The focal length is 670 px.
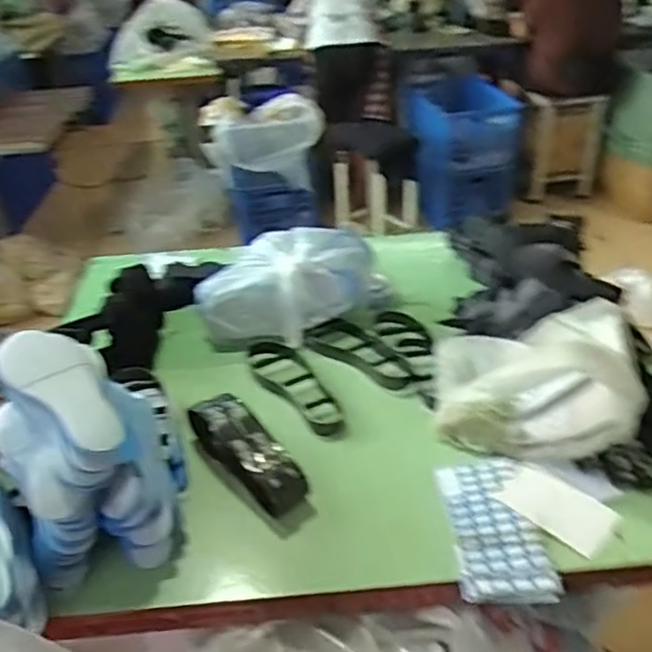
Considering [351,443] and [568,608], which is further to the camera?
[351,443]

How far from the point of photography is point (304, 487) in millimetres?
995

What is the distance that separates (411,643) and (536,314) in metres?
0.642

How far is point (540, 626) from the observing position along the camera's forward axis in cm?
96.4

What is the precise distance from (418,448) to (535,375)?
0.227m

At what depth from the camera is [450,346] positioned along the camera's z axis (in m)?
1.249

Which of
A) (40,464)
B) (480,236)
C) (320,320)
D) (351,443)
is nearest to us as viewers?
(40,464)

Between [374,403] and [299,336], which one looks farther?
[299,336]

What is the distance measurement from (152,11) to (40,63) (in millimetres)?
523

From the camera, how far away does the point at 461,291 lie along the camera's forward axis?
1529 millimetres

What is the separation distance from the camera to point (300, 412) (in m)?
1.146

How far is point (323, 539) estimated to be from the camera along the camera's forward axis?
106.3 centimetres

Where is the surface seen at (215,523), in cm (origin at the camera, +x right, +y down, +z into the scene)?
(-17.9, 32.0, 108.5)

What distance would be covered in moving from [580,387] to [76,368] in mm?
763

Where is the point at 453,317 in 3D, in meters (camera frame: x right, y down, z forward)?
(0.268, -0.018, 1.413)

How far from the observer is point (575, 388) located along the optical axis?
108.3 centimetres

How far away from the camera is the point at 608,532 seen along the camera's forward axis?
96.2 centimetres

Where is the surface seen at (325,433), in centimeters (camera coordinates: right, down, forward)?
(-0.1, 18.2, 113.1)

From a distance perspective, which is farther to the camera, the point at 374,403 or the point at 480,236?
the point at 480,236

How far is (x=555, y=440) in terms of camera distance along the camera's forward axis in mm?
1073

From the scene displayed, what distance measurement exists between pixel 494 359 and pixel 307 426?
1.079ft

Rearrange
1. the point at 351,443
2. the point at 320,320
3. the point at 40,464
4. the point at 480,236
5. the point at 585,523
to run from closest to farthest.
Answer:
the point at 40,464 < the point at 585,523 < the point at 351,443 < the point at 320,320 < the point at 480,236

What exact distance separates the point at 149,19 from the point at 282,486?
75.73 inches
